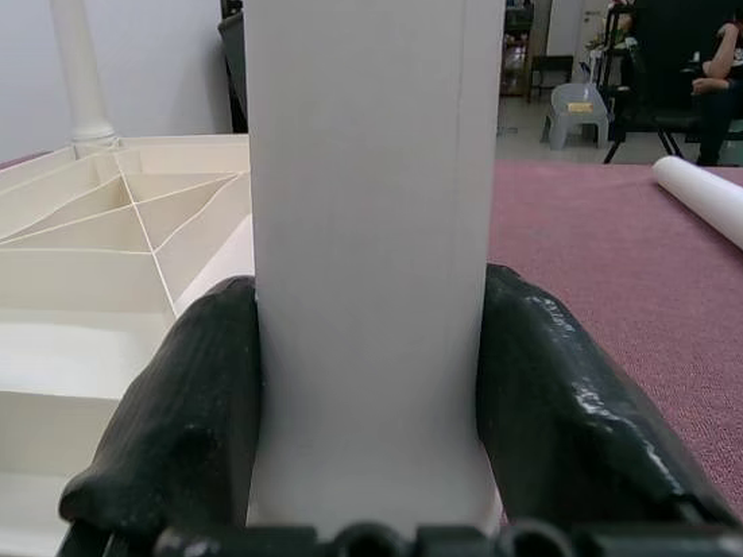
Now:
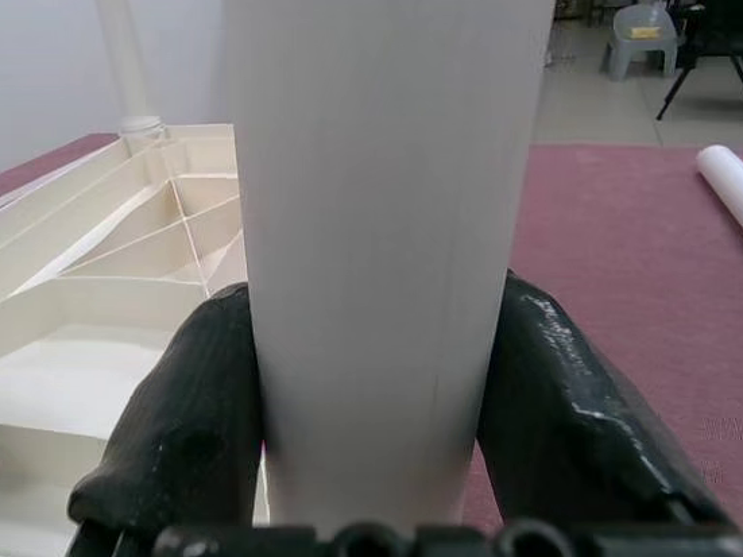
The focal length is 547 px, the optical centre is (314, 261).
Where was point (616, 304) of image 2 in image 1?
[597, 279]
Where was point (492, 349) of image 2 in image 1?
on the gripper
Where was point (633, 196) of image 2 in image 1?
[596, 200]
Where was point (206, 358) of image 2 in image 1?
on the gripper
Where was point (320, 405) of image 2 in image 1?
moved
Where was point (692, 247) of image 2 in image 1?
[661, 236]
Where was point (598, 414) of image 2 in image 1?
on the gripper
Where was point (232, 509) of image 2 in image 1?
on the gripper
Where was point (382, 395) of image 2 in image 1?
moved
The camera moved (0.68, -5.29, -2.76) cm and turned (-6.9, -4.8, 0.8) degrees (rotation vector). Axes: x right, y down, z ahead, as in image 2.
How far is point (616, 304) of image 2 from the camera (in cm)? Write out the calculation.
Match in image 1: (597, 279)
Lens distortion: small
Without the rotation = (597, 279) rotated by (6.9, 4.8, -0.8) degrees = (659, 208)
Parallax in y = 208 - 304 = -96 px
Pixels from centre = 208 - 261 = -53 px
Depth = (focal length * move down - pixels from centre * move ahead) / parallax = (547 * (-5.29) - (-53) * (-2.76)) / (-96) = (-2893.63 - 146.28) / (-96) = -3039.91 / (-96) = 31.7 cm
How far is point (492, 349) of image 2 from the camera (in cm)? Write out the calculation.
Match in image 1: it moves with the camera, so can't triangulate
Depth: about 7.4 cm
